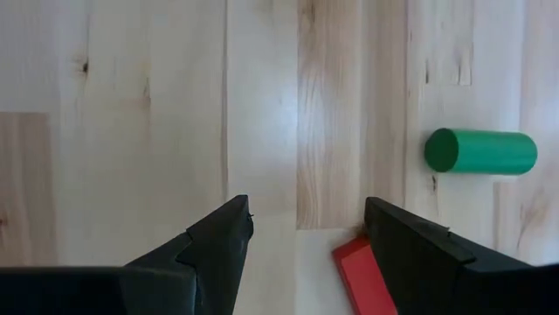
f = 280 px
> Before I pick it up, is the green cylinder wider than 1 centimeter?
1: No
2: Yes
2
